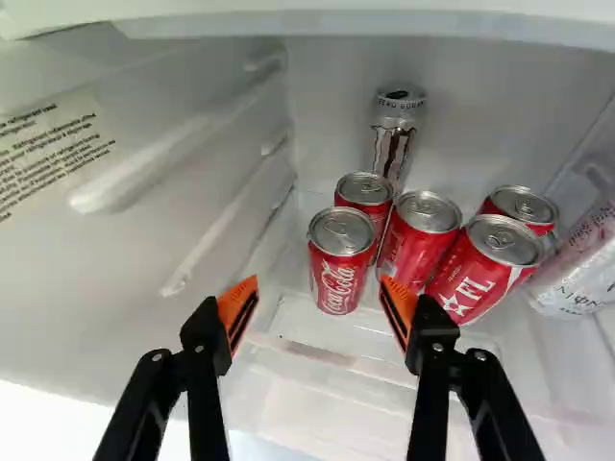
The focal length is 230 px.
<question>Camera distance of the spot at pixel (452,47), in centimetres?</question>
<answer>Approx. 24.3 centimetres.</answer>
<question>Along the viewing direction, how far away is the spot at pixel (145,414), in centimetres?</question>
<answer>Approx. 9.0 centimetres.</answer>
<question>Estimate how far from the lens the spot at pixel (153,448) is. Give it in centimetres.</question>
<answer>Approx. 9.2 centimetres.</answer>
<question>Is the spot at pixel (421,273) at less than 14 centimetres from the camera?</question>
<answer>No.</answer>
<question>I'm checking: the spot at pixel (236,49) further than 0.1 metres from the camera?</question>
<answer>Yes.</answer>
